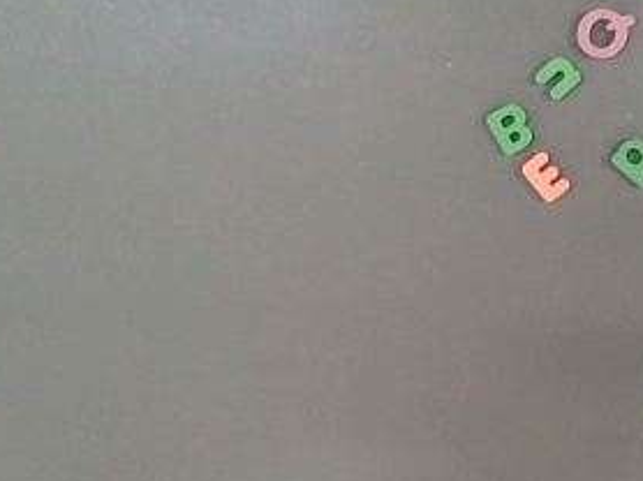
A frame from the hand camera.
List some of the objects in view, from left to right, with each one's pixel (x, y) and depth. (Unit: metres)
1. green letter: [507, 123], 0.612 m
2. pink letter: [537, 169], 0.612 m
3. green letter: [558, 75], 0.604 m
4. pink letter: [618, 24], 0.591 m

